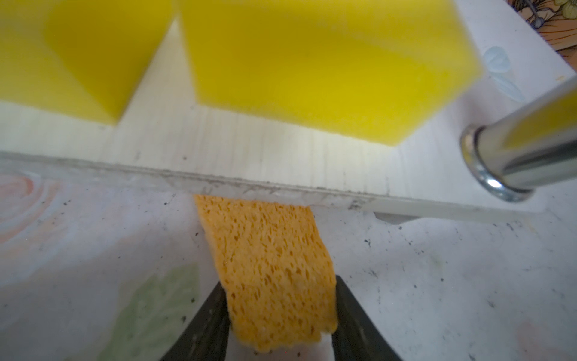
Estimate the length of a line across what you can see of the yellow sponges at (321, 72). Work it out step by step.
Actual size ≈ 7.0 cm
Edge pixels: (192, 72), (479, 72)
Size in the image = 479 - 192 = 287 px
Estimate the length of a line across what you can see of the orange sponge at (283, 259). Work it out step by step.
Actual size ≈ 4.2 cm
Edge pixels: (219, 279), (326, 247)
Size in the image = √((326 - 219)² + (279 - 247)²) = 112 px
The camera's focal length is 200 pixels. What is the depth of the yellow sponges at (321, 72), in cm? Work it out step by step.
Distance from the camera = focal length · actual size / size in the image = 200 · 7.0 / 287 = 4.9 cm
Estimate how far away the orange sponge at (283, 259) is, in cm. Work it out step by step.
Distance from the camera = focal length · actual size / size in the image = 200 · 4.2 / 112 = 7.5 cm
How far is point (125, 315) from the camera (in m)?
0.09
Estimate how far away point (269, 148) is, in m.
0.06
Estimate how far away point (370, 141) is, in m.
0.07
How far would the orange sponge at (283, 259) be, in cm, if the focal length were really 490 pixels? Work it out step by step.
Distance from the camera = focal length · actual size / size in the image = 490 · 4.2 / 112 = 18.4 cm
